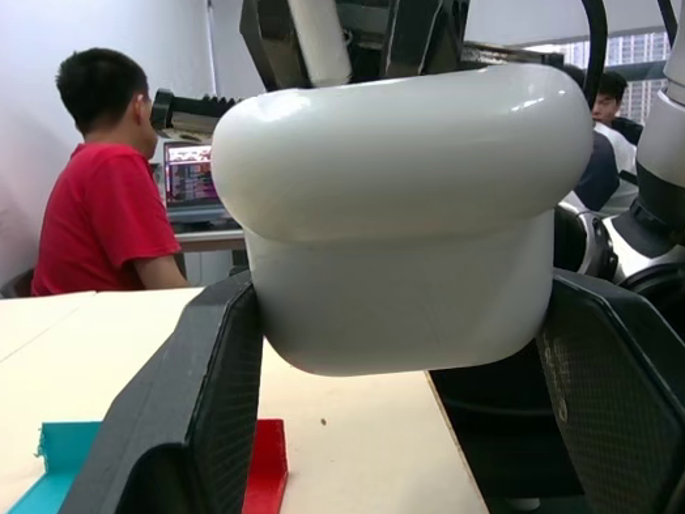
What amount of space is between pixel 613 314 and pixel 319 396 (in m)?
0.343

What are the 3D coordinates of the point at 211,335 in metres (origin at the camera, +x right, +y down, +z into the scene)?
(-0.019, 0.011, 0.074)

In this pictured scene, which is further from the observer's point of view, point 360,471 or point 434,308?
point 360,471

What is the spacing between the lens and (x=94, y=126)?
1044mm

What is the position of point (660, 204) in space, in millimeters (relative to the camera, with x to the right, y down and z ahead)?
(187, -31, 301)

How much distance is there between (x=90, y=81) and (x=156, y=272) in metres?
0.409

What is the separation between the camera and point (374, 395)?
398mm

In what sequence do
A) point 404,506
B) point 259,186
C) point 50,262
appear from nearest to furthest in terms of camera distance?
1. point 259,186
2. point 404,506
3. point 50,262

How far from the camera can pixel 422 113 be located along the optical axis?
0.069m

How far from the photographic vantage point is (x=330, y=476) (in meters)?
0.305

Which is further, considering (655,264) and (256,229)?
(655,264)

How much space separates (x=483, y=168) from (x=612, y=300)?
2.8 cm

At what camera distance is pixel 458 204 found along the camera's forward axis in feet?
0.233

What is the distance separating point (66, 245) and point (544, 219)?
3.470ft

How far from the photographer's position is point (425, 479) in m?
0.303

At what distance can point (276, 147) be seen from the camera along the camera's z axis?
69 millimetres

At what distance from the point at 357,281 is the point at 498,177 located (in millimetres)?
27

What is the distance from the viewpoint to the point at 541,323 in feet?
0.291

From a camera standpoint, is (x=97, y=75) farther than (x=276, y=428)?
Yes

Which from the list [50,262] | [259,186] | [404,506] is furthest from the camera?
[50,262]

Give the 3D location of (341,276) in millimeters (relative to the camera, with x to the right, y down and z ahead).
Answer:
(0, 3, 82)

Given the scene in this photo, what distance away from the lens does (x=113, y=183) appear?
96.1cm
